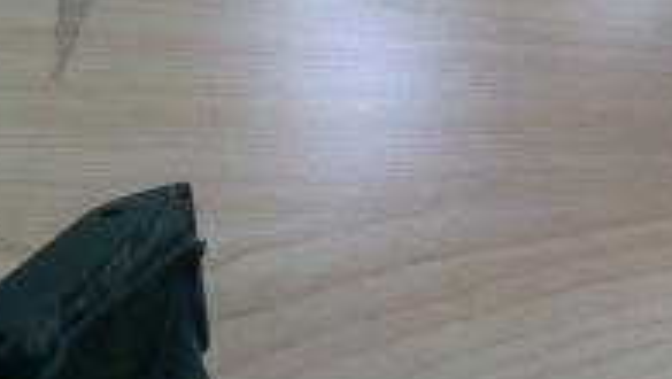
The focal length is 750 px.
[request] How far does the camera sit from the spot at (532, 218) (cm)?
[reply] Approximately 17.6 centimetres.
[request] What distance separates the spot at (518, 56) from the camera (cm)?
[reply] The spot at (518, 56) sits about 23.0 centimetres away.
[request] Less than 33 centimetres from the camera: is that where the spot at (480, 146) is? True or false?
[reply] True
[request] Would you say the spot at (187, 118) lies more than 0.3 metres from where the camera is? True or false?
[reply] False
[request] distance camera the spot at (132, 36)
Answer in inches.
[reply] The depth is 8.2 inches.
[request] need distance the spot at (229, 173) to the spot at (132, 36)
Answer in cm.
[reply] 5.8 centimetres or so.
